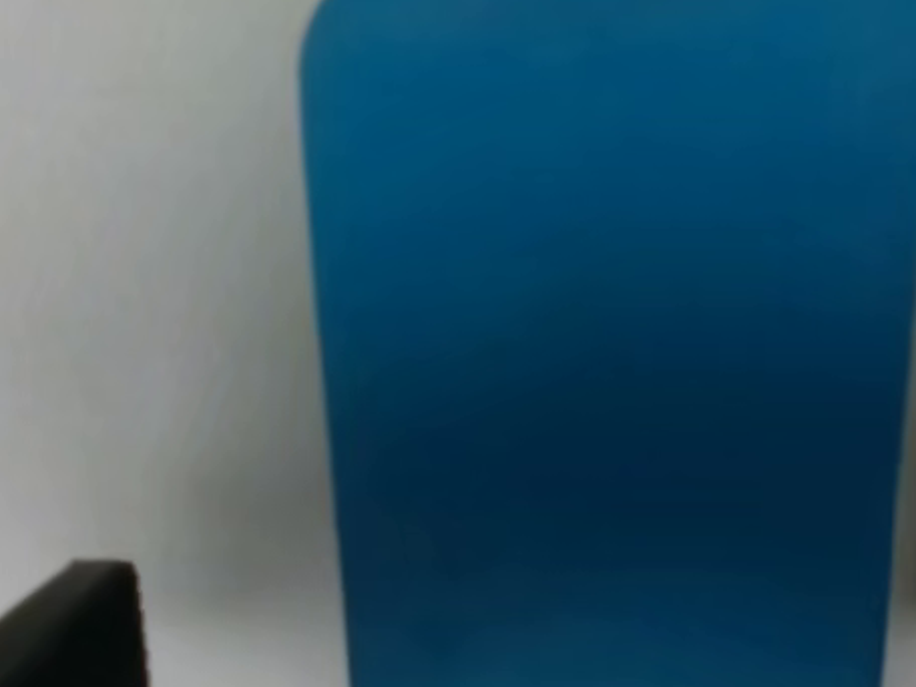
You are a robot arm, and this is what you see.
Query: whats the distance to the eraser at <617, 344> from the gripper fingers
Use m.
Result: 0.032 meters
